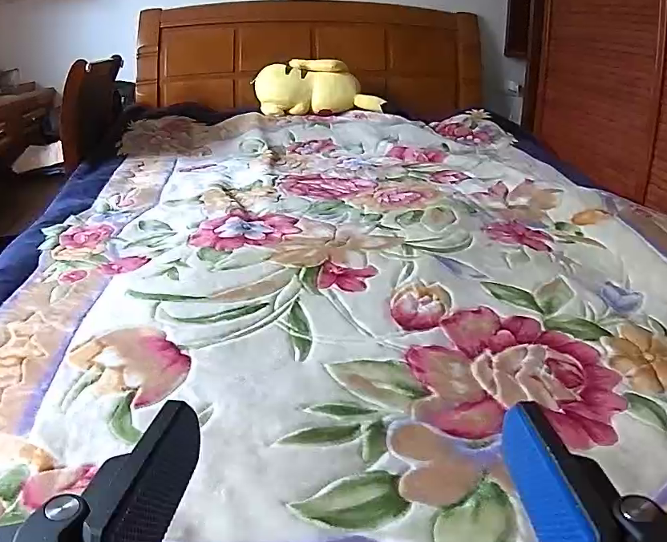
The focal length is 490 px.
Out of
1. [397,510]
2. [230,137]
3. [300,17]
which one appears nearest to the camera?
[397,510]

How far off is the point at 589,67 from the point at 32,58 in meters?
2.21

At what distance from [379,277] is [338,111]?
1.13 m

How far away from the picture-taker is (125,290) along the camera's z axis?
67.4 centimetres

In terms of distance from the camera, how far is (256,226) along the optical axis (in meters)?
0.90

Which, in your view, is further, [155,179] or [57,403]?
[155,179]

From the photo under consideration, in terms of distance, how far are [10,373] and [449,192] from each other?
0.94 metres

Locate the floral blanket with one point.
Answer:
(331, 323)

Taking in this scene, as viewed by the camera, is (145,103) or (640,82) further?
(145,103)

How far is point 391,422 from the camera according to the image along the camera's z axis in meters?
0.45

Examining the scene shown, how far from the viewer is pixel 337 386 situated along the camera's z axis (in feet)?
1.64

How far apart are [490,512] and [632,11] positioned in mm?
1368

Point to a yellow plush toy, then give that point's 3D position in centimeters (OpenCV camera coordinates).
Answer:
(311,88), at (-8.1, -64.4, 166.7)

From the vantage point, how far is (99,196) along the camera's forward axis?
106.0 centimetres

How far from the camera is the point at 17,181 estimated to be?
1.44 meters

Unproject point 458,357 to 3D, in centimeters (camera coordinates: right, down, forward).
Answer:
(14.3, 9.9, 55.3)

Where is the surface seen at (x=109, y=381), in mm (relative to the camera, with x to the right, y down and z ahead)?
(-245, 118, 491)

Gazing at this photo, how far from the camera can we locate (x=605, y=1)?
1172 millimetres

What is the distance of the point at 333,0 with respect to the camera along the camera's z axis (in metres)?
1.81

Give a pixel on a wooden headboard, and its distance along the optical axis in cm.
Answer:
[307,46], 184.3 cm
